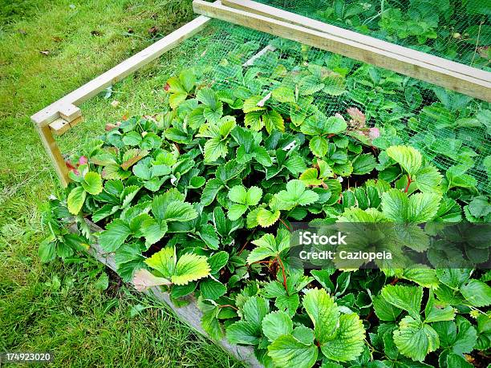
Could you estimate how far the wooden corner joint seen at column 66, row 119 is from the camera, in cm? 139.6 centimetres
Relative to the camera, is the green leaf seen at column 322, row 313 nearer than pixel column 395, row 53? yes
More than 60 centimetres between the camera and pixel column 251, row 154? yes
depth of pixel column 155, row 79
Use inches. 78.6 inches
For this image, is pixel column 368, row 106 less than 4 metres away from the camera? yes
